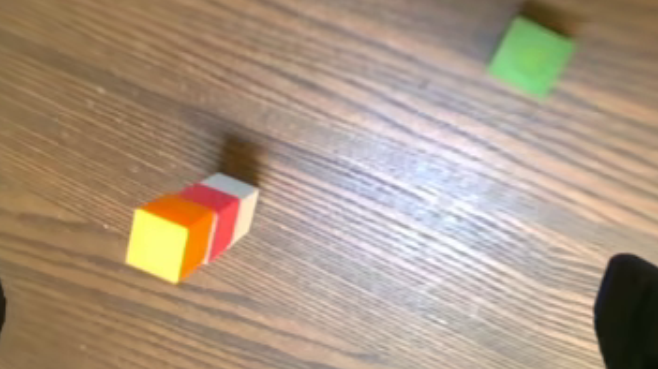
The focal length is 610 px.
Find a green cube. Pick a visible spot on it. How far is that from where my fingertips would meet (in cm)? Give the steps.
Where the fingertips would meet: pixel (301, 277), depth ≈ 9.8 cm
Green cube: pixel (533, 53), depth ≈ 25.9 cm
Forward = object depth − fingertip depth = 25.9 − 9.8 = 16.1 cm
Right of the fingertips ≈ 9.9 cm
Down from the fingertips ≈ -4.7 cm
Straight-line distance = √(forward² + right² + down²) = √(16.1² + 9.9² + (-4.7)²) = 19.5 cm
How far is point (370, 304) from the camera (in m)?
0.32
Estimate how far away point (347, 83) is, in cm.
31.2
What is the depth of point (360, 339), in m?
0.32
